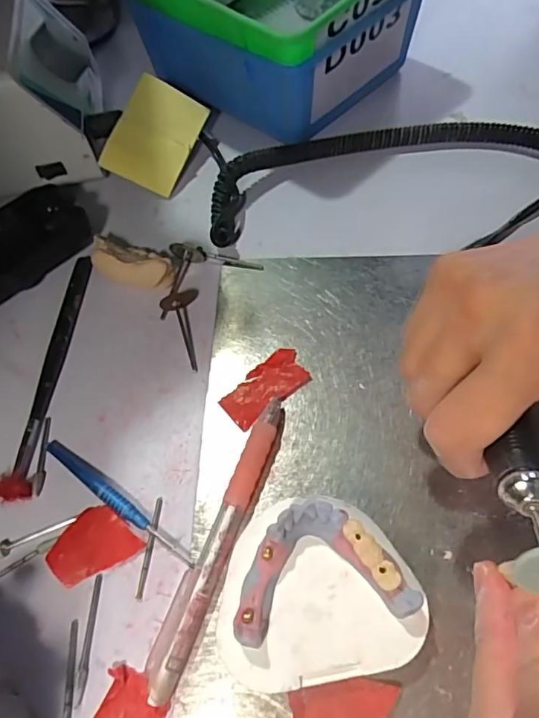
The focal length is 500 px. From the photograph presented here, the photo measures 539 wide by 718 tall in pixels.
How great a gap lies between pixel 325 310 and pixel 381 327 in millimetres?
32

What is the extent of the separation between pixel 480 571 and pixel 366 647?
0.183ft

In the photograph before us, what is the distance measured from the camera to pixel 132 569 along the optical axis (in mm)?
220

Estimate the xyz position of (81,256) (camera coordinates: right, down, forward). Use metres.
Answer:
(-0.117, -0.064, 0.311)

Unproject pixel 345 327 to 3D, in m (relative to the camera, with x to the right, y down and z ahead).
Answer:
(0.042, -0.017, 0.275)

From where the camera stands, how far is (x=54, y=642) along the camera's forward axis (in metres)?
0.207

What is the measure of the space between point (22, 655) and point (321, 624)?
12.7 centimetres

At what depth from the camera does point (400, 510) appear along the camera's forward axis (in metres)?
0.222

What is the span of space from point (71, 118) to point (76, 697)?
319 mm

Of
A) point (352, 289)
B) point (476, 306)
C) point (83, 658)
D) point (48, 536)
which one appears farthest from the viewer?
point (352, 289)

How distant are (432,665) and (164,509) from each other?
130mm

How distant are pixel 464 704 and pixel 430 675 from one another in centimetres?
1.4

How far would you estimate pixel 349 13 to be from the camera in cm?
30.3

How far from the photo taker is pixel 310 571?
0.199 m

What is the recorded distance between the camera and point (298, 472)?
235 millimetres

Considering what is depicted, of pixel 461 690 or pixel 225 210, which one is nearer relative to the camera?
pixel 461 690

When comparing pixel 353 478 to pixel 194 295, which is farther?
pixel 194 295

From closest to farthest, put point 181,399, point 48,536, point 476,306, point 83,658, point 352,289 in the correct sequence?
1. point 476,306
2. point 83,658
3. point 48,536
4. point 181,399
5. point 352,289

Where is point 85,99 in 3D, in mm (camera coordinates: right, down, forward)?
(-126, -179, 347)

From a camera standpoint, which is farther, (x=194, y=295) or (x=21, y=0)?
(x=21, y=0)

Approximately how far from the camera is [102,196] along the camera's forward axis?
34.4 centimetres

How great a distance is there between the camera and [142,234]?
0.326 metres

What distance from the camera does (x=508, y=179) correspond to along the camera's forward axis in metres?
0.331
